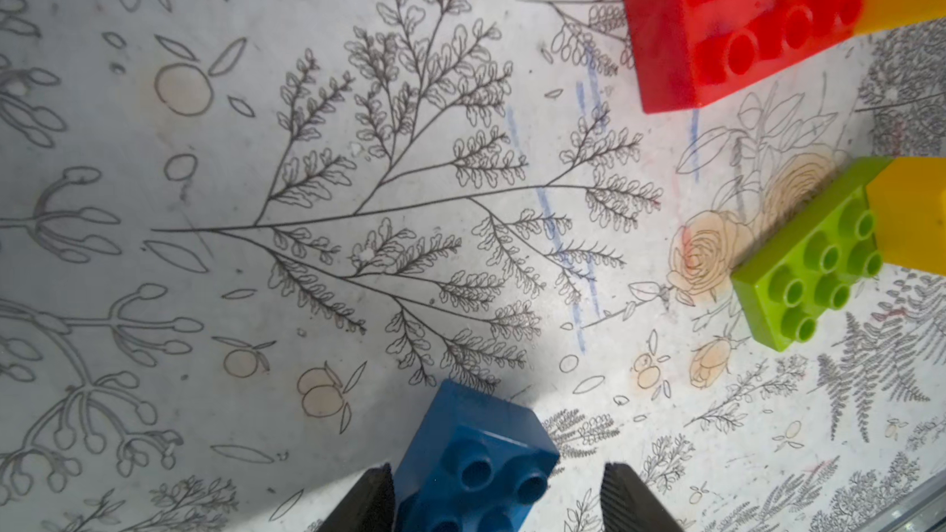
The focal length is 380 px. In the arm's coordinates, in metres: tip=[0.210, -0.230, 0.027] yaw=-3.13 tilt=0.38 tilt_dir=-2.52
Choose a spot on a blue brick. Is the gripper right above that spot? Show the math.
Blue brick: pixel (474, 447)
Spot straight below the gripper: (492, 481)
Offset right in the image ~ -0.005 m
Offset up in the image ~ 0.012 m
Image right, in the arm's axes = (cos(yaw), sin(yaw)) = (cos(-3.13), sin(-3.13)) = (-1.000, -0.012)
Image up, in the arm's axes = (-sin(yaw), cos(yaw)) = (0.012, -1.000)
Move = offset right * image right + offset up * image up = -0.005 * (-1.000, -0.012) + 0.012 * (0.012, -1.000) = (0.005, -0.012) m
Target = tip + move = (0.210, -0.230) + (0.005, -0.012) = (0.215, -0.242) m
Length of the move = sqrt(0.005**2 + (-0.012)**2) = 0.013 m
Lined up (within 0.02 m)? 0.013 < 0.02, so yes
